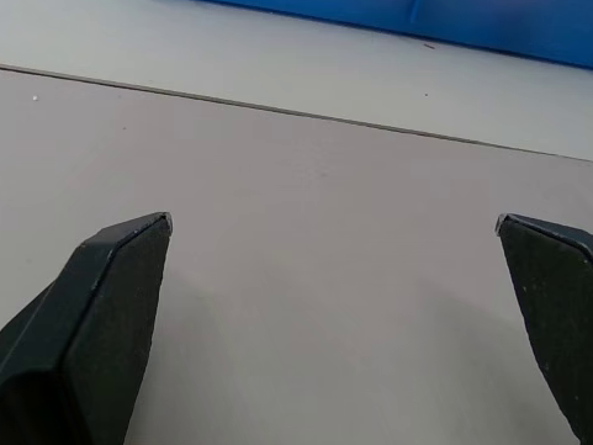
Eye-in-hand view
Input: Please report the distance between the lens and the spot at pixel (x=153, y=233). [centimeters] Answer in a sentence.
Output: The z-distance from the camera to the spot at pixel (x=153, y=233) is 8.9 centimeters.
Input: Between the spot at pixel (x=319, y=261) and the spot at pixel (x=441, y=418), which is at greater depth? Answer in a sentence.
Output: Of the spot at pixel (x=319, y=261) and the spot at pixel (x=441, y=418), the more remote from the camera is the spot at pixel (x=319, y=261).
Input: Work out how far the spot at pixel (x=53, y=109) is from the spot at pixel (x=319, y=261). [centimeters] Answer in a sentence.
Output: The spot at pixel (x=53, y=109) and the spot at pixel (x=319, y=261) sit about 11.4 centimeters from each other.
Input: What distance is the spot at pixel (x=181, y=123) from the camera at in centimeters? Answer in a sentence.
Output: From the viewpoint of this photo, the spot at pixel (x=181, y=123) is 17.5 centimeters away.
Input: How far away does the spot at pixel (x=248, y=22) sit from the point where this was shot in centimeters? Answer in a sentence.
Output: The z-distance from the camera to the spot at pixel (x=248, y=22) is 27.6 centimeters.
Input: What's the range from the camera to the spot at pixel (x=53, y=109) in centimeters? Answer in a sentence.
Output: The z-distance from the camera to the spot at pixel (x=53, y=109) is 17.1 centimeters.
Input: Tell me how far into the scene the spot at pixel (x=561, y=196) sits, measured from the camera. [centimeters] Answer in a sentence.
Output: Relative to the camera, the spot at pixel (x=561, y=196) sits at a depth of 17.7 centimeters.
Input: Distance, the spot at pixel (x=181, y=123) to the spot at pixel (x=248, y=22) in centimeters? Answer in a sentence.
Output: Taking depth into account, the spot at pixel (x=181, y=123) and the spot at pixel (x=248, y=22) are 13.0 centimeters apart.
